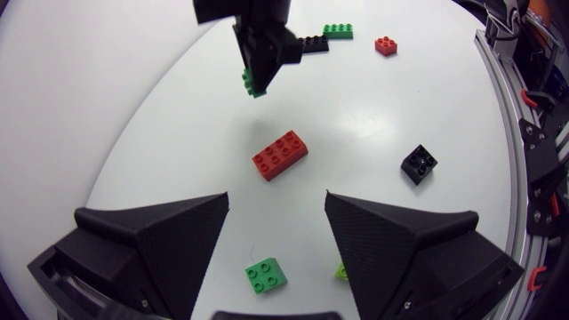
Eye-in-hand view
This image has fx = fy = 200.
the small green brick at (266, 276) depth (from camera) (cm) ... 17.3
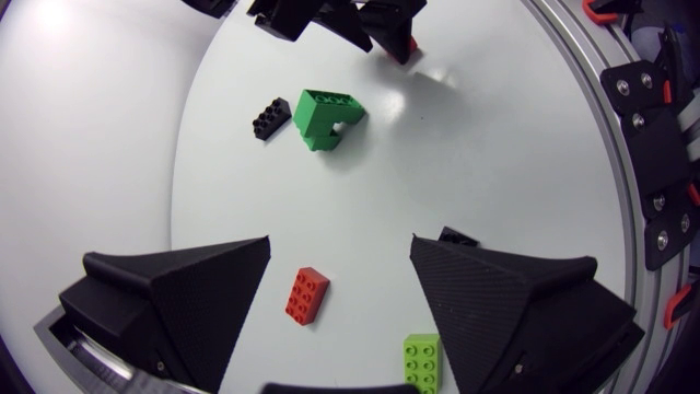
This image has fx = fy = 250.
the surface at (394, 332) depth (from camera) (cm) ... 20.4
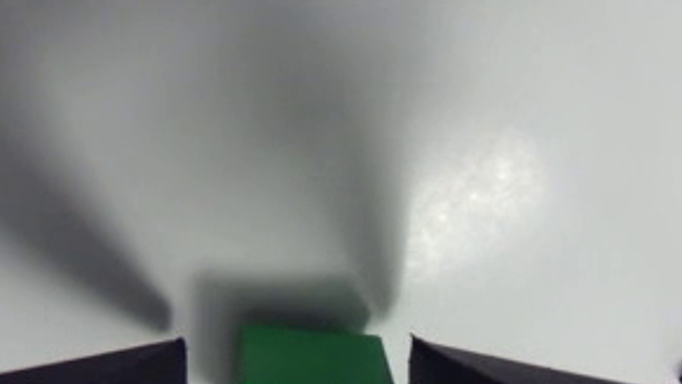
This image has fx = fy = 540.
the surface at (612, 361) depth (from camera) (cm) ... 14.3
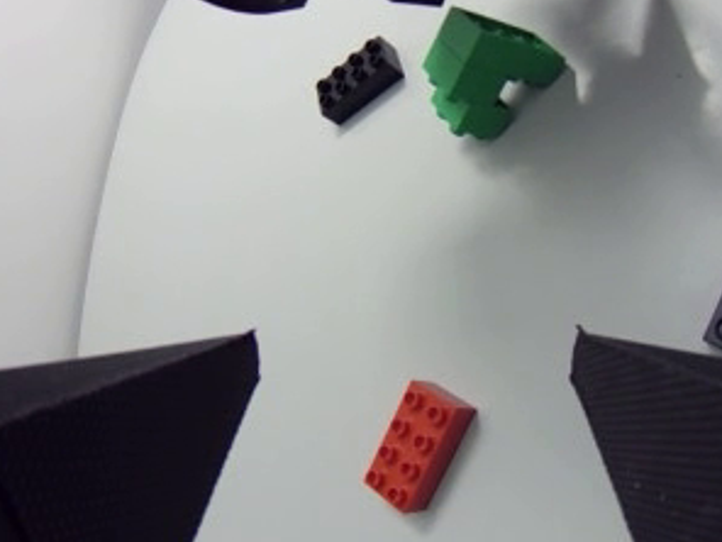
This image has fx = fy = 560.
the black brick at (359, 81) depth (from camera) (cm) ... 36.2
